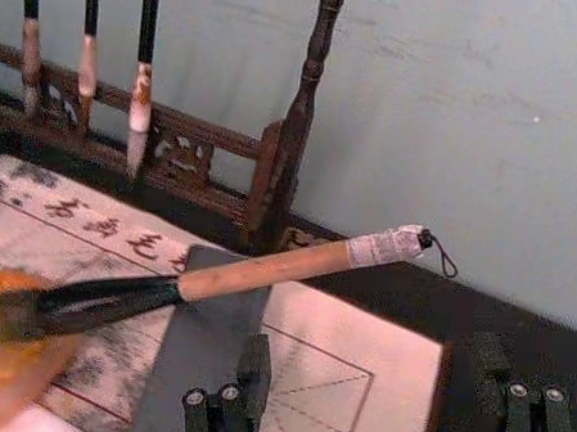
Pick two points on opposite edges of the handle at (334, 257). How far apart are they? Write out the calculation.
Physical size ≈ 11.3 cm
Opposite edges: (180, 291), (424, 238)
Apparent size = √((424 - 180)² + (291 - 238)²) = 250 px
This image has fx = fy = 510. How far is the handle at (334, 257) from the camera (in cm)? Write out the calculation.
Distance from the camera = focal length × physical size / apparent size = 510 × 11.3 / 250 = 23.1 cm
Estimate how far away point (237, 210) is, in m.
0.339
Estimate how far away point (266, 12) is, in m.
0.407
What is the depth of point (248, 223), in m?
0.318
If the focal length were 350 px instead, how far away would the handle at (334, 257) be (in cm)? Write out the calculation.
Distance from the camera = focal length × physical size / apparent size = 350 × 11.3 / 250 = 15.8 cm
